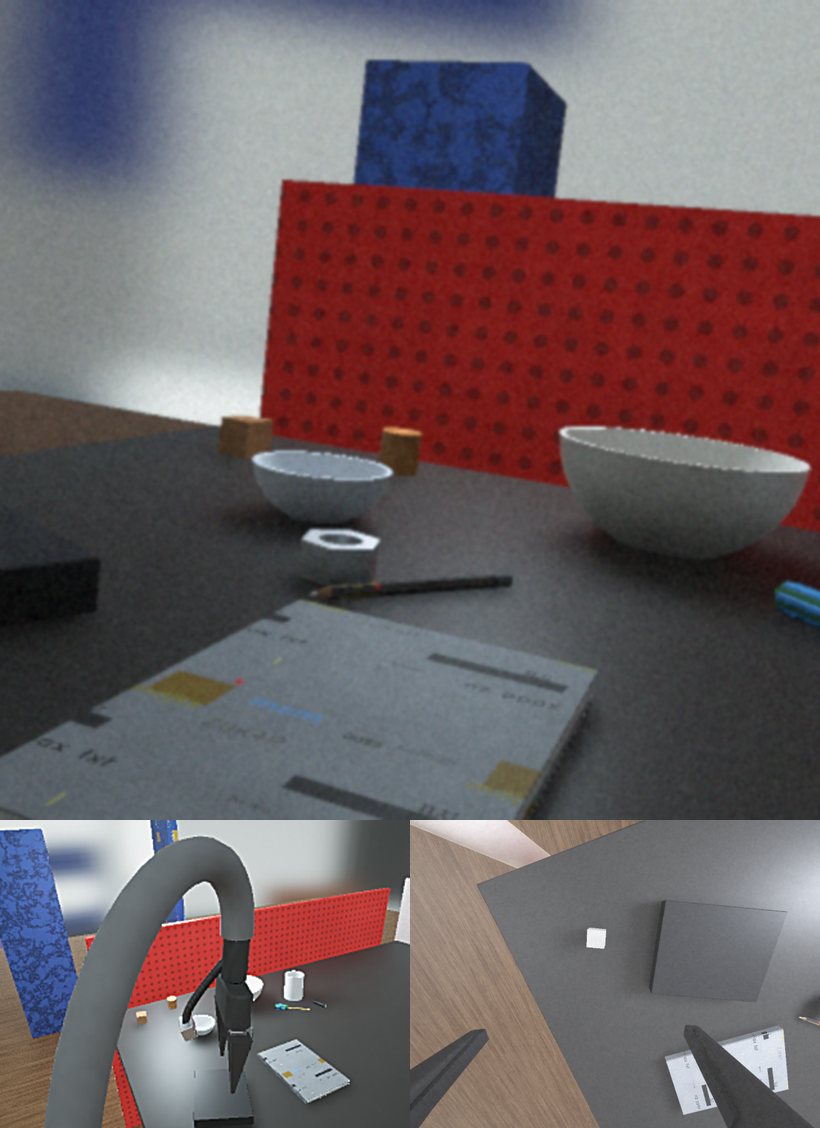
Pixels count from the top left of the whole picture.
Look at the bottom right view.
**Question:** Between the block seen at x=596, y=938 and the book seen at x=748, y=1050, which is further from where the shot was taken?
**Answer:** the book

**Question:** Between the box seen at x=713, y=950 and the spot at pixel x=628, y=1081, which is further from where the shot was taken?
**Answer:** the spot at pixel x=628, y=1081

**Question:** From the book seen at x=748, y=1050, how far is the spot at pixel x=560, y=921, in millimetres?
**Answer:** 379 millimetres

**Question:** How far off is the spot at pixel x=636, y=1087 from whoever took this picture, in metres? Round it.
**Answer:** 0.38 metres

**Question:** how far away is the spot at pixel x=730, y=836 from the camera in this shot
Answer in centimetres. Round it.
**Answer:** 25 centimetres

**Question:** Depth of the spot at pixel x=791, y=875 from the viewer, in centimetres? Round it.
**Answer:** 26 centimetres

